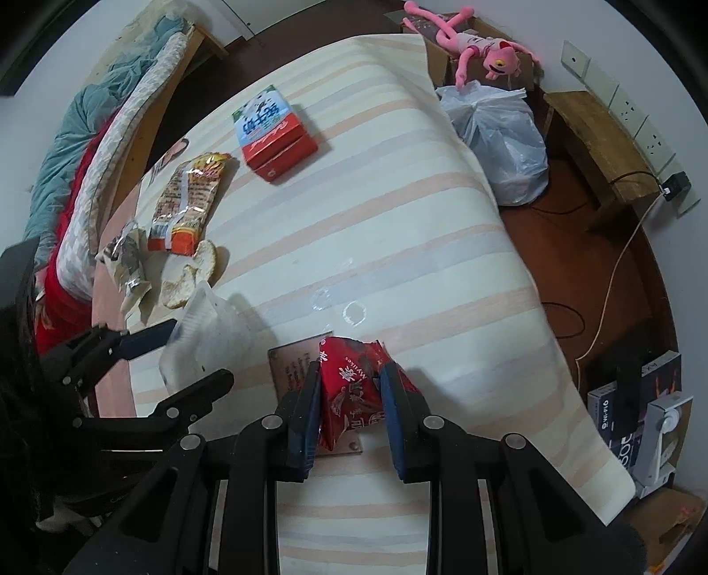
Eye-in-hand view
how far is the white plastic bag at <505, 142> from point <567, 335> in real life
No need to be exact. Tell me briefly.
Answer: roughly 44 centimetres
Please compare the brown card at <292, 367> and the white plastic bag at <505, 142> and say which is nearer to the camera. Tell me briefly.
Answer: That's the brown card.
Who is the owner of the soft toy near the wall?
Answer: The photo does not show who owns the soft toy.
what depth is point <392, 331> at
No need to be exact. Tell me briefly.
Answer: The camera is 15 centimetres from point <392, 331>.
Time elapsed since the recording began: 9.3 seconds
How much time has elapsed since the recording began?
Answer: A total of 9.3 seconds has elapsed since the recording began.
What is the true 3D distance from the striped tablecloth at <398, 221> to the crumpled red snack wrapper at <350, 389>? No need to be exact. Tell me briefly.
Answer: 10 centimetres
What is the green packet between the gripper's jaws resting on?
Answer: The packet is red, not green; it is over a brownish card.
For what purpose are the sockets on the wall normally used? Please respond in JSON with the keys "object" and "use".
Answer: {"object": "wall sockets", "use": "supplying electrical power to plugged-in devices"}
